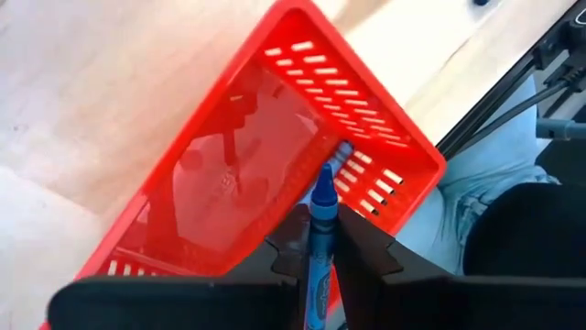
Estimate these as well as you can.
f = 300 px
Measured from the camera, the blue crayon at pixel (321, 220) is 0.09 m away.
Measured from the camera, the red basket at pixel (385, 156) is 0.16 m away.
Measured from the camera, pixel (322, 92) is 0.14 m away.
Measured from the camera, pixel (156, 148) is 0.14 m away.
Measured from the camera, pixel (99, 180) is 0.14 m away.
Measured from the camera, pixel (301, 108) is 0.16 m away.
